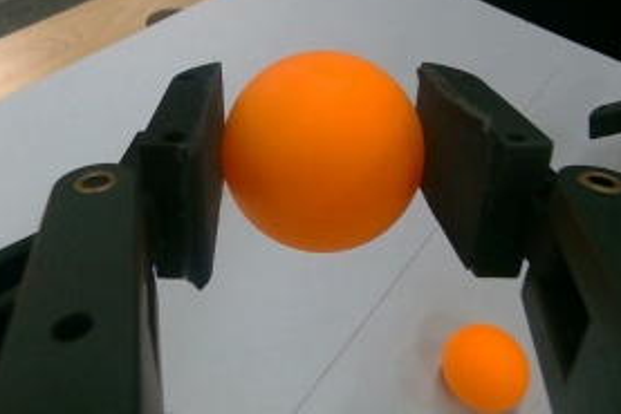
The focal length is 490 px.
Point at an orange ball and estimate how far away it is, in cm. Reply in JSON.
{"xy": [485, 365], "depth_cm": 22.6}
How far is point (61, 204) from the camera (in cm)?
7.0
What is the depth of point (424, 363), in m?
0.259
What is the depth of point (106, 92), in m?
0.378
